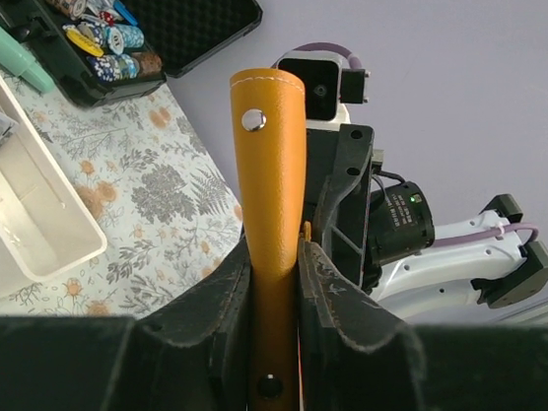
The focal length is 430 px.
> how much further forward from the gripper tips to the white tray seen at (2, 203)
176 millimeters
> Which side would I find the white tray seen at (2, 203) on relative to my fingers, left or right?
left
